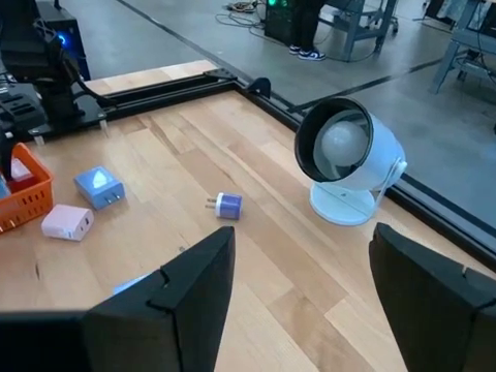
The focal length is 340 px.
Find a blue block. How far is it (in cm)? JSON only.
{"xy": [100, 187], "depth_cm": 47.3}
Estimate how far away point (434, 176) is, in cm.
209.4
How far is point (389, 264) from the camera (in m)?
0.091
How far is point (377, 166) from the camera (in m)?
0.420
